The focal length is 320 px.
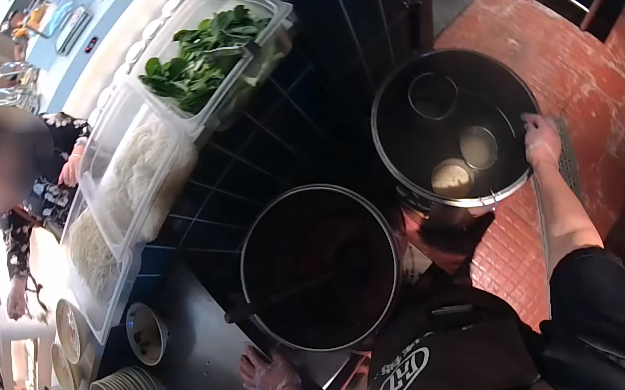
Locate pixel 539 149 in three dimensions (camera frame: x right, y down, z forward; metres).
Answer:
(0.417, -0.099, 0.475)

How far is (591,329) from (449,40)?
1.58 meters

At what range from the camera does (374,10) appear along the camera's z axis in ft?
2.08

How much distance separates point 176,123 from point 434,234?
91.5 cm

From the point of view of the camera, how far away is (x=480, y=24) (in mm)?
1416

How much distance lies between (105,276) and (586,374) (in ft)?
2.54

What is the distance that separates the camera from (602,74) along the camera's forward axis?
1.10 meters

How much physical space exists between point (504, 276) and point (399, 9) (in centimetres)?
112.6

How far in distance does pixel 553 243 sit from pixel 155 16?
2.68m

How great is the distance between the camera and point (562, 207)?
13.95 inches

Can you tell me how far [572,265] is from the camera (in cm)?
26.2

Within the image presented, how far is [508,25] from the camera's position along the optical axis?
1.34m

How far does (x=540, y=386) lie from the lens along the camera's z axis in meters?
0.16

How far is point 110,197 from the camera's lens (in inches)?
22.85

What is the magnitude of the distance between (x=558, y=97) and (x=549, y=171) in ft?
3.90

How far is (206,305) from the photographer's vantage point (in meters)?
0.72

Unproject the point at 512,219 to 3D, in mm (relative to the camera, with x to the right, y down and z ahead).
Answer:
(878, 96, 1188)

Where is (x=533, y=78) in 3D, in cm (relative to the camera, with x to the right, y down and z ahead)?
(109.9, -65.0, 125.8)
